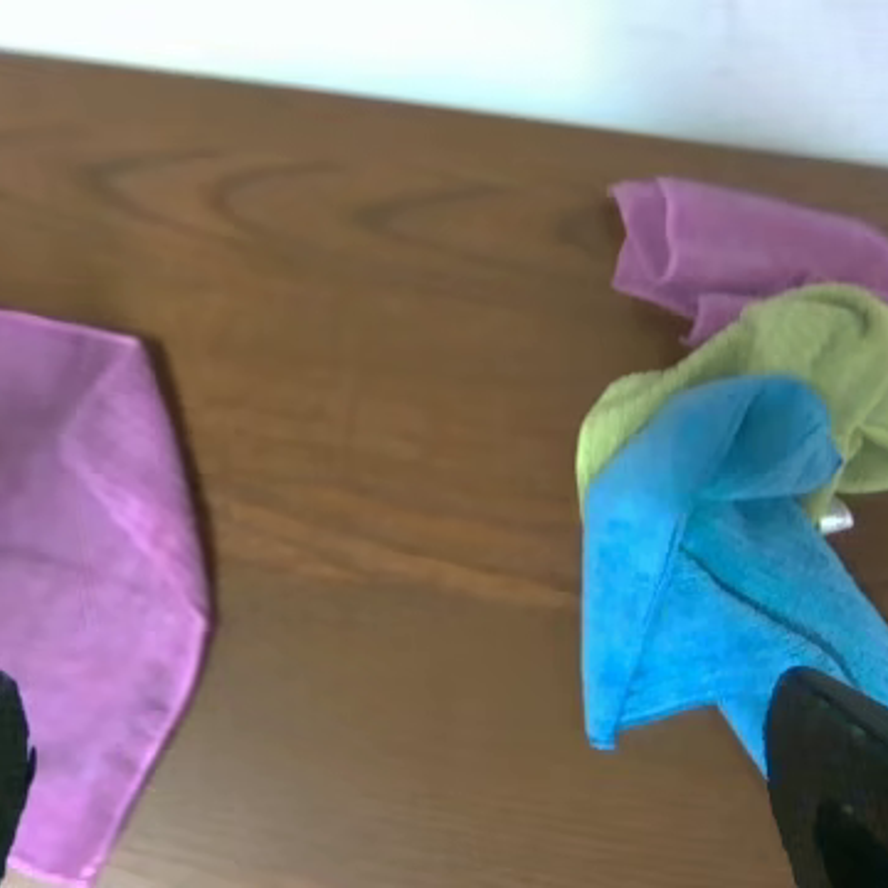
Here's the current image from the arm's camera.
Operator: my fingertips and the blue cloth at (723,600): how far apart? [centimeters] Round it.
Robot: approximately 36cm
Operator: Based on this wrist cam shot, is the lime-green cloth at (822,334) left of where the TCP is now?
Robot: no
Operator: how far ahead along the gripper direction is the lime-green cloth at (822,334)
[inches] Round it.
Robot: approximately 14in
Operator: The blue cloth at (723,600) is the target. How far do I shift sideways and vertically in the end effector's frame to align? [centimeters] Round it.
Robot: right: 17cm, down: 17cm
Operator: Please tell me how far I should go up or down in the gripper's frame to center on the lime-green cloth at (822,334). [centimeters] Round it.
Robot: down: 5cm
